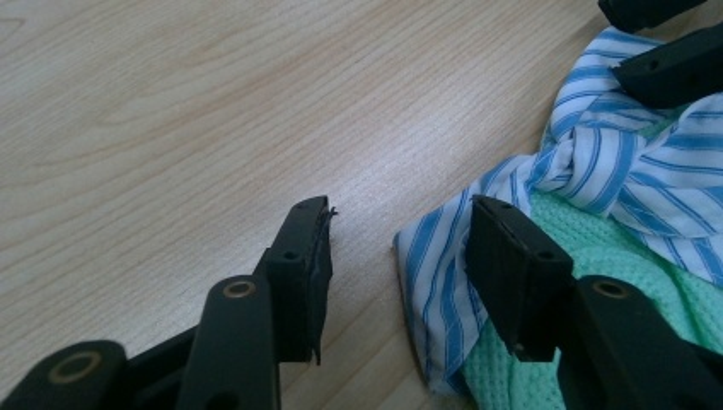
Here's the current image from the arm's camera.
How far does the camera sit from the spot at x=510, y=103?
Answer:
5.3 inches
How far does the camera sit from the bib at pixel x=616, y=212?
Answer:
4.2 inches
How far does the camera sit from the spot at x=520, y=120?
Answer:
5.2 inches
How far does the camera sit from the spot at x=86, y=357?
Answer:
2.1 inches
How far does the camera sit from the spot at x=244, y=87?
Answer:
5.0 inches
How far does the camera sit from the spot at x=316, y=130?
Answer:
4.9 inches
